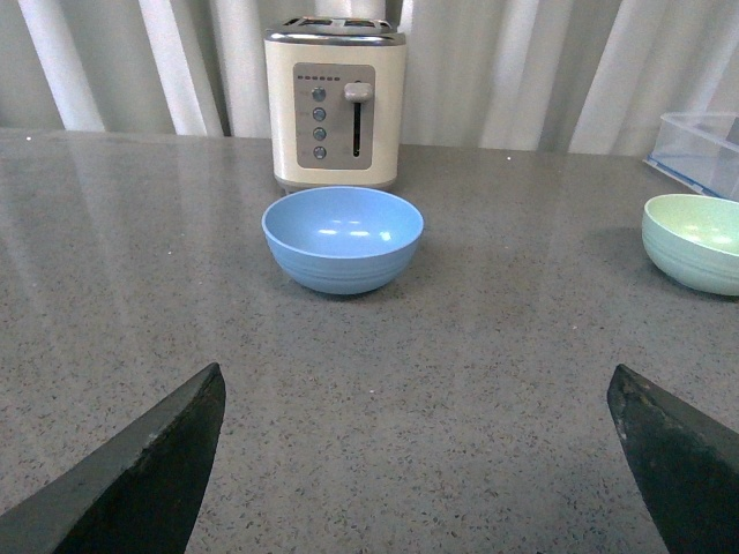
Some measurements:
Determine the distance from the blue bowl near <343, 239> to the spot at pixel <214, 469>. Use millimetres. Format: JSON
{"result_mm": 268}

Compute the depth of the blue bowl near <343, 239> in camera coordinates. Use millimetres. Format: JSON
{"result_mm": 466}

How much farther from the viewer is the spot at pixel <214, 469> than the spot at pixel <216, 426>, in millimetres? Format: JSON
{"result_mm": 153}

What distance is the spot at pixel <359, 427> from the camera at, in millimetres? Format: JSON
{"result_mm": 276}

